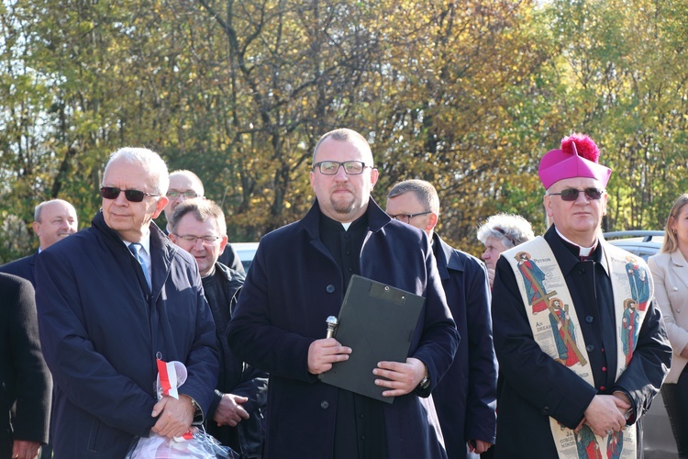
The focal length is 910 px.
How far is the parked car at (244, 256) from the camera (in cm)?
818.8
